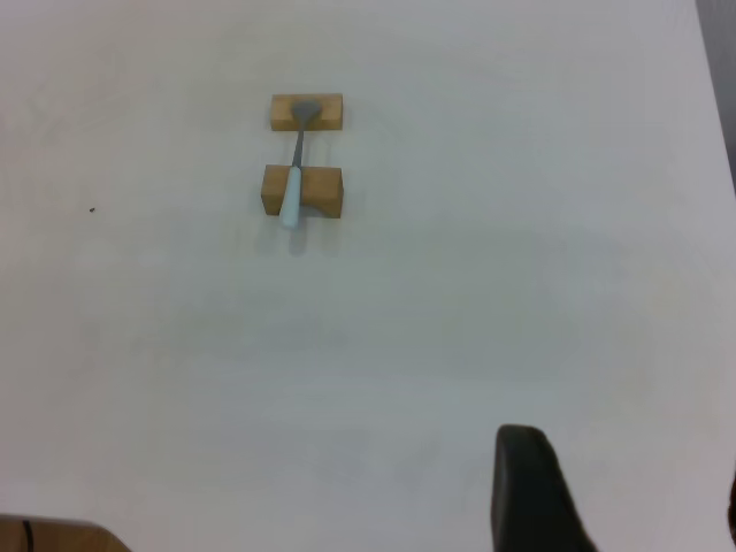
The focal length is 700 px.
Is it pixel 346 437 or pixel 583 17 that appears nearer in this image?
pixel 346 437

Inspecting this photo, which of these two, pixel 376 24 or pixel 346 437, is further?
pixel 376 24

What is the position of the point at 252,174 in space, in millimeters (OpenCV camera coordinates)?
(-90, -89, 575)

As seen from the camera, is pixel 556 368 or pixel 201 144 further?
pixel 201 144

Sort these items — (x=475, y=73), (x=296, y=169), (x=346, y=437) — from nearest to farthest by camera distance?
(x=346, y=437)
(x=296, y=169)
(x=475, y=73)

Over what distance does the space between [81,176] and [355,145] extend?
0.227m

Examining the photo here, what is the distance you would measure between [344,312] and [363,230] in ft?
0.238

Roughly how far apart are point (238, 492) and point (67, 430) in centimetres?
12.6

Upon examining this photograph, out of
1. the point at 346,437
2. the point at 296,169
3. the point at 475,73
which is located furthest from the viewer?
the point at 475,73

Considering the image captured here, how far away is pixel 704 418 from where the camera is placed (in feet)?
1.530

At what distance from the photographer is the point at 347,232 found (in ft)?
1.788

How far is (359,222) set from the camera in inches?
21.64

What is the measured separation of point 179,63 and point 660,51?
0.430 metres

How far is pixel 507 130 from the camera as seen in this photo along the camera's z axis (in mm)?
589

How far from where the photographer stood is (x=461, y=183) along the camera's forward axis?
0.564 metres

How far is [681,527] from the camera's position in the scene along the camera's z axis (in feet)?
1.421

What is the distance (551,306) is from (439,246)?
94 mm

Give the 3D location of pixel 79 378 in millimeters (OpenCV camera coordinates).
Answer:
(-197, 68, 492)

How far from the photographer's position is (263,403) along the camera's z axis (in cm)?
48.0

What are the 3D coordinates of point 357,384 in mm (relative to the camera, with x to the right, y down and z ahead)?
(-3, 71, 484)

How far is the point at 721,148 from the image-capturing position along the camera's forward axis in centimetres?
57.4

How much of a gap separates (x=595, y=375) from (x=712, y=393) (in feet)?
0.252

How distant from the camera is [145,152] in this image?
1.928ft
